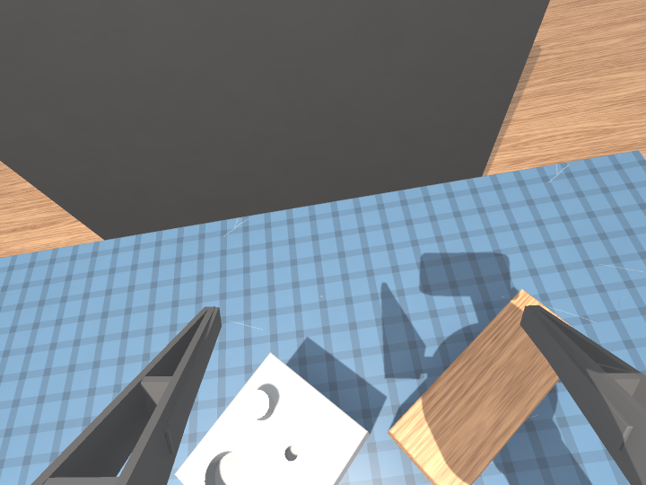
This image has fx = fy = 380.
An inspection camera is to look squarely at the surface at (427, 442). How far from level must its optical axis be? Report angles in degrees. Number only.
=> 90
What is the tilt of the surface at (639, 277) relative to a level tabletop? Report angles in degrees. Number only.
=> 0
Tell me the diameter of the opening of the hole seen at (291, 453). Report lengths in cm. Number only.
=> 0.9
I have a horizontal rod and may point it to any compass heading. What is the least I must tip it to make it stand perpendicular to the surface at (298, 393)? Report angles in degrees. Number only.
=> 90
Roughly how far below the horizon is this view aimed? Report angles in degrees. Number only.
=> 61
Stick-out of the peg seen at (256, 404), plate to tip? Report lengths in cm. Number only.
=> 1.5
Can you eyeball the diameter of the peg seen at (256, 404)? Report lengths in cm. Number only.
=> 1.8
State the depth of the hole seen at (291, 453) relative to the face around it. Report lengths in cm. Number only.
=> 0.9
